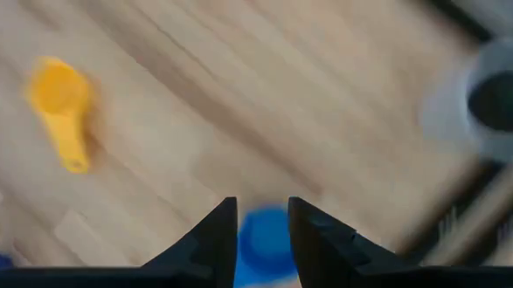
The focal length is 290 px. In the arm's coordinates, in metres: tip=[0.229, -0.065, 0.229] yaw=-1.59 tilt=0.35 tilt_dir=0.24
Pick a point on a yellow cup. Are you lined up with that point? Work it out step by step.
Yellow cup: pixel (59, 105)
Going straight down, the gripper lands at: (266, 169)
Error right in the picture ≈ -0.256 m
Error up in the picture ≈ 0.080 m
Picture right, in the arm's axes = (cos(yaw), sin(yaw)) = (cos(-1.59), sin(-1.59)) = (-0.019, -1.000)
Picture up, in the arm's axes = (-sin(yaw), cos(yaw)) = (1.000, -0.019)
Move = error right × picture right + error up × picture up = -0.256 × (-0.019, -1.000) + 0.080 × (1.000, -0.019) = (0.085, 0.254) m
Goal = tip + move = (0.229, -0.065) + (0.085, 0.254) = (0.314, 0.189) m
Length of the move = √(0.085² + 0.254²) = 0.268 m
Lined up (within 0.02 m)? 0.268 ≥ 0.02, so no
